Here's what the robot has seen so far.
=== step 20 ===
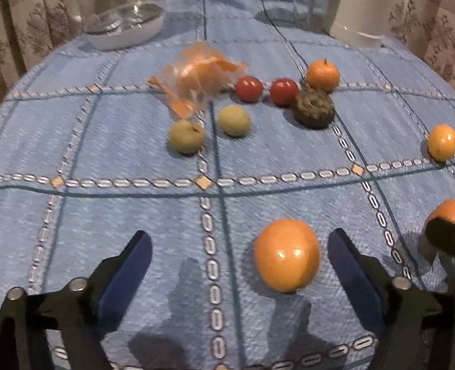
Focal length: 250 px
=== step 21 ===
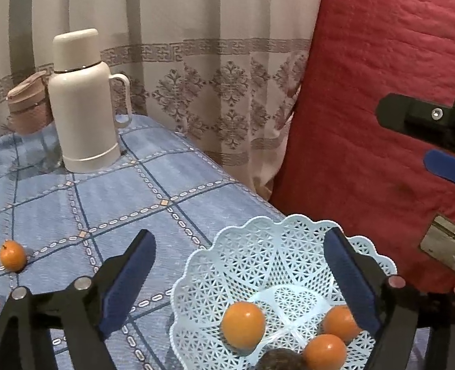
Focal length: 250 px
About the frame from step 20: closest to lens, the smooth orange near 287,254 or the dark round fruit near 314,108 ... the smooth orange
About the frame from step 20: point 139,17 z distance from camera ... 345 millimetres
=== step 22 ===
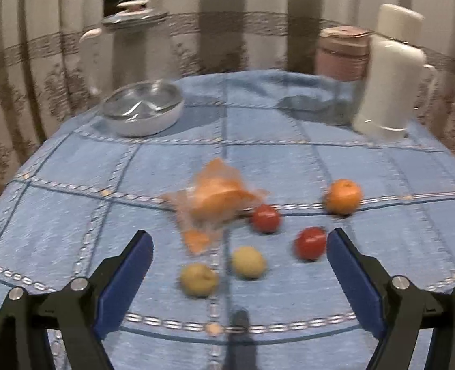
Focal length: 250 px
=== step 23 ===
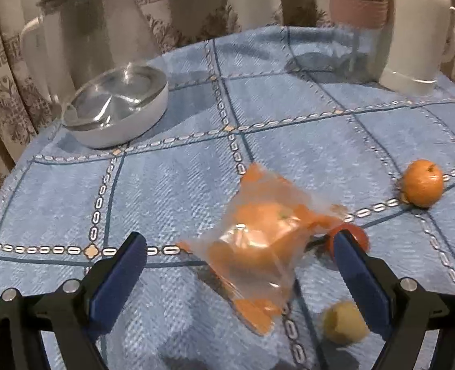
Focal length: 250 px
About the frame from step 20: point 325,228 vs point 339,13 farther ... point 339,13
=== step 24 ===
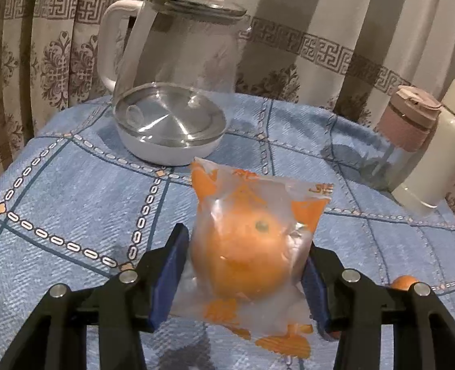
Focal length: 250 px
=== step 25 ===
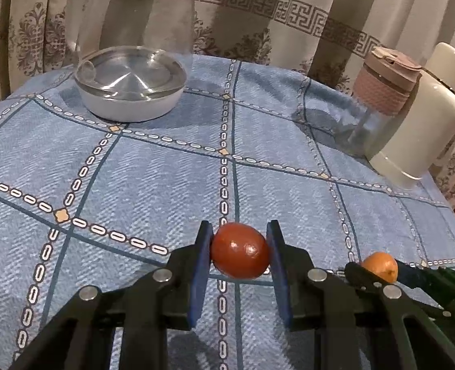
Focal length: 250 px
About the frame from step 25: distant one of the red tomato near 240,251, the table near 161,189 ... the table
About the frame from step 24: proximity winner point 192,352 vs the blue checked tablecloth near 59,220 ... point 192,352
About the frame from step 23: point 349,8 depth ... 231 millimetres
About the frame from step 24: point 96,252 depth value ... 172 millimetres
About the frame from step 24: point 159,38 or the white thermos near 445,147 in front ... point 159,38
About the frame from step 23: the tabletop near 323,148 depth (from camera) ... 219 millimetres
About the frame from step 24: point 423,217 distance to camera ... 342 millimetres
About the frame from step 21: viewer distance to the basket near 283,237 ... 268 millimetres
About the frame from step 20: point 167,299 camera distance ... 132 millimetres
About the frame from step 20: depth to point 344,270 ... 93 millimetres
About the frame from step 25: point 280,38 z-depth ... 369 millimetres
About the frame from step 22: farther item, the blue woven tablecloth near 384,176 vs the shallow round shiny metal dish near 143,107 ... the shallow round shiny metal dish
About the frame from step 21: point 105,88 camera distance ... 362 millimetres
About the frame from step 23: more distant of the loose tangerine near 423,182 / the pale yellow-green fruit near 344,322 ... the loose tangerine
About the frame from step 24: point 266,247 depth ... 86 millimetres
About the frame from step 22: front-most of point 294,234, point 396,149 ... point 294,234
